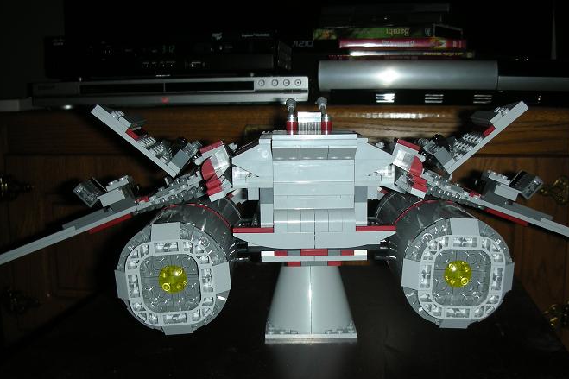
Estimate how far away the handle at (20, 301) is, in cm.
101.0
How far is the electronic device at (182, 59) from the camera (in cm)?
120.3
